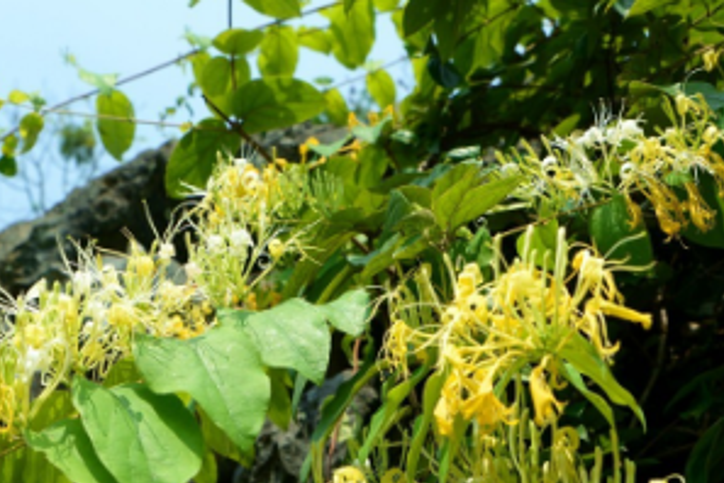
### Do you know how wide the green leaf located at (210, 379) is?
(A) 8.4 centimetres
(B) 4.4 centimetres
(B)

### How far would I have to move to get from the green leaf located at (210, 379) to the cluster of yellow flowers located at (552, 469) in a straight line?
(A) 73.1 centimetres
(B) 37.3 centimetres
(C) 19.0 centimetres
(C)

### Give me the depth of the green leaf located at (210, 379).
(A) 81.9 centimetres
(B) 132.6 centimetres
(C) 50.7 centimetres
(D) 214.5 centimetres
(A)

